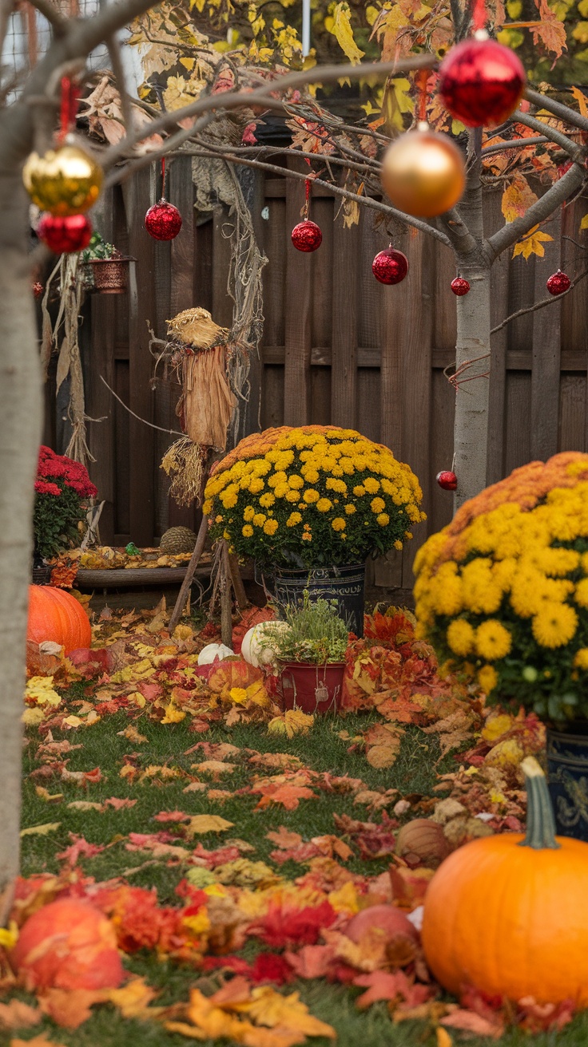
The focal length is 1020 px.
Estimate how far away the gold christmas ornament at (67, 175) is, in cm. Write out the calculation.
Edge pixels: (22, 180), (102, 180)
Physical size ≈ 14.8 cm
Size in pixels = 102 - 22 = 80 px
Depth = focal length · physical size / size in pixels = 1020 · 14.8 / 80 = 188.7 cm
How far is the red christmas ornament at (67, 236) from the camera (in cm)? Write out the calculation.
Edge pixels: (36, 233), (92, 233)
Physical size ≈ 10.8 cm
Size in pixels = 92 - 36 = 56 px
Depth = focal length · physical size / size in pixels = 1020 · 10.8 / 56 = 196.7 cm
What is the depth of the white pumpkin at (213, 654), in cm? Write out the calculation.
Edge pixels: (197, 664), (233, 651)
Physical size ≈ 18.3 cm
Size in pixels = √((233 - 197)² + (664 - 651)²) = 38 px
Depth = focal length · physical size / size in pixels = 1020 · 18.3 / 38 = 491.2 cm
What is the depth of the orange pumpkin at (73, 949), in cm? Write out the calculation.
Edge pixels: (9, 955), (119, 955)
Physical size ≈ 22.3 cm
Size in pixels = 119 - 9 = 110 px
Depth = focal length · physical size / size in pixels = 1020 · 22.3 / 110 = 206.8 cm
